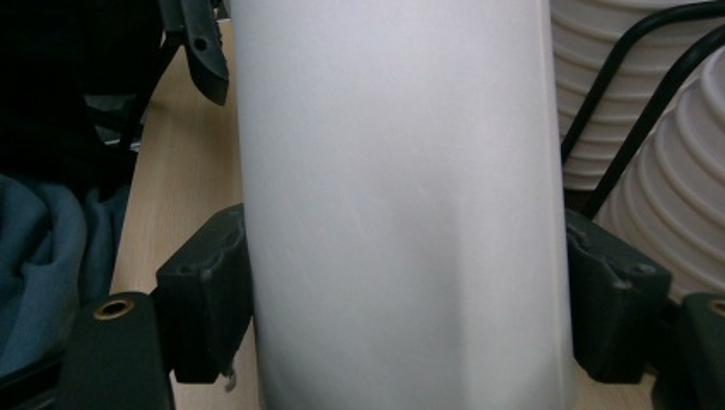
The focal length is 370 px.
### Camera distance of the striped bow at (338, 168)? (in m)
Not in this picture.

